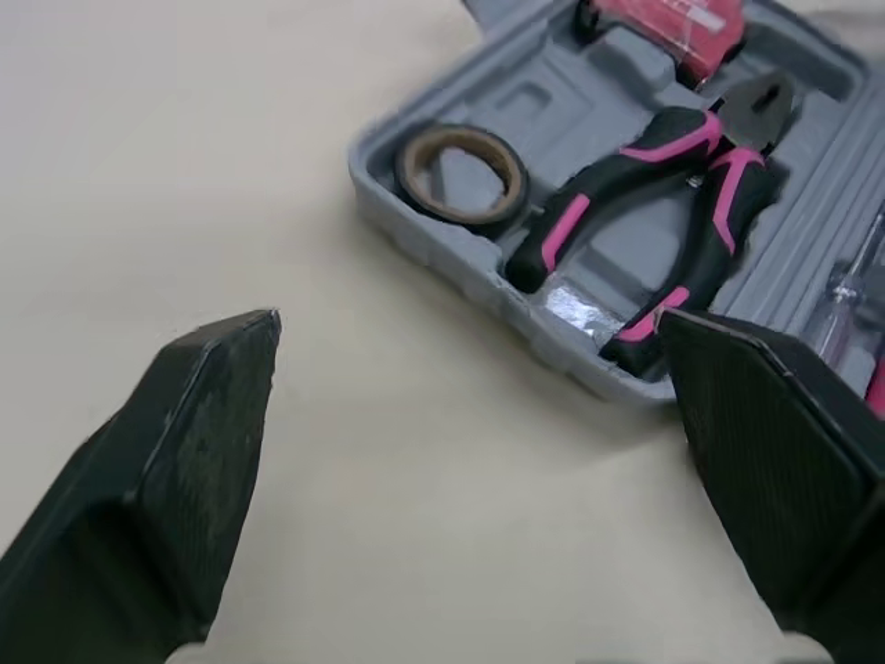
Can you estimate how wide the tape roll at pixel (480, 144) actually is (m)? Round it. 0.04 metres
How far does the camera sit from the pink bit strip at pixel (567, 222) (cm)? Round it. 17 centimetres
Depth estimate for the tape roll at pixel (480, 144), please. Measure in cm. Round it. 18 centimetres
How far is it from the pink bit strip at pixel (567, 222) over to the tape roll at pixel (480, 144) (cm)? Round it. 4 centimetres
